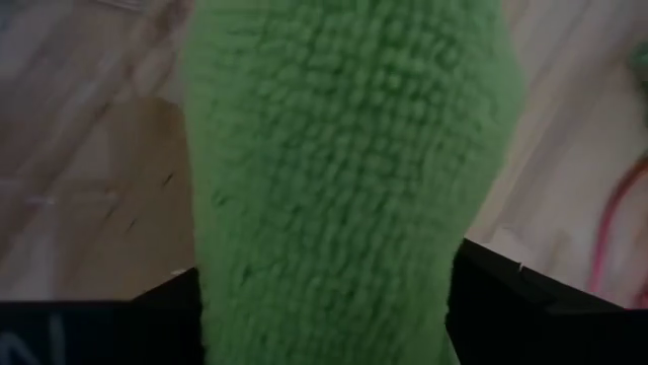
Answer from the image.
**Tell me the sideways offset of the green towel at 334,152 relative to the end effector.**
Looks like 9 mm left.

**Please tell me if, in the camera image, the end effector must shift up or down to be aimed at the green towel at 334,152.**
That's a move up.

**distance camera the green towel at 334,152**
The depth is 59 mm.

